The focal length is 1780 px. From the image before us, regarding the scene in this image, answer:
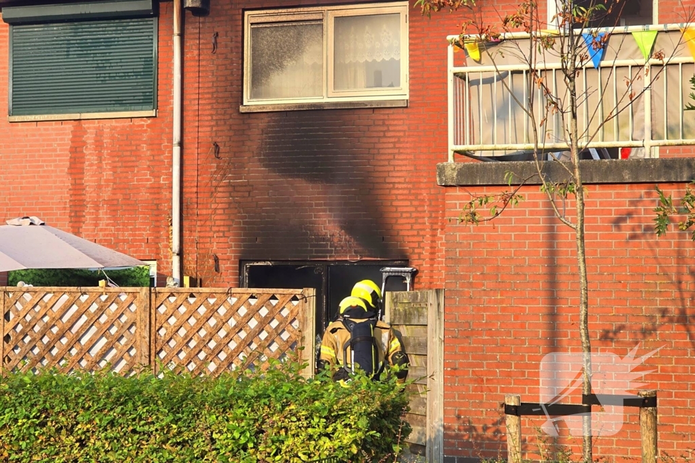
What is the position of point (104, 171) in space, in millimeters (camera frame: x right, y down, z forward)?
(-3353, -835, 24562)

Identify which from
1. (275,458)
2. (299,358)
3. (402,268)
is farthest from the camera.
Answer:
(402,268)

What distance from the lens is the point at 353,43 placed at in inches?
933

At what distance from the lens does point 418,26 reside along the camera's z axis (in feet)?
75.1

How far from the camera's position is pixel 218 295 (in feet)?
49.0

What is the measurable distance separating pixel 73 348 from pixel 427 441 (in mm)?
3224

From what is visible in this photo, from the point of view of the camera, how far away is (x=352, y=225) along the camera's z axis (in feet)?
74.9

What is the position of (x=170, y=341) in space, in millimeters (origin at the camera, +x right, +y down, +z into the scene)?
(-1506, 942, 15141)

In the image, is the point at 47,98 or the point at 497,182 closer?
the point at 497,182

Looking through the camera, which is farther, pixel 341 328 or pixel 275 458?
pixel 341 328

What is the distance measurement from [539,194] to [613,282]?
97 cm

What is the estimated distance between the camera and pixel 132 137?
963 inches

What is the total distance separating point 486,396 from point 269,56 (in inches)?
415

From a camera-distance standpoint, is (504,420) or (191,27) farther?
(191,27)

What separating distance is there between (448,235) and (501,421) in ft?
5.31

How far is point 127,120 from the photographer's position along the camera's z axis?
24531mm

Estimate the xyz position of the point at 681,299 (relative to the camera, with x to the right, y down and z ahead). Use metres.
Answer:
(2.63, 0.53, 13.99)

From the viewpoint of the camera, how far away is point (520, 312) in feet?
47.5

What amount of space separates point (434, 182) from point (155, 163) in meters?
4.16

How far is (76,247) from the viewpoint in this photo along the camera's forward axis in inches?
804

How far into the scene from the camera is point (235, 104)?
23.9 m

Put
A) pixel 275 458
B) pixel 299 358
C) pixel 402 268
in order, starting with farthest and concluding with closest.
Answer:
pixel 402 268, pixel 299 358, pixel 275 458

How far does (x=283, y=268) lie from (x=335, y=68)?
276cm
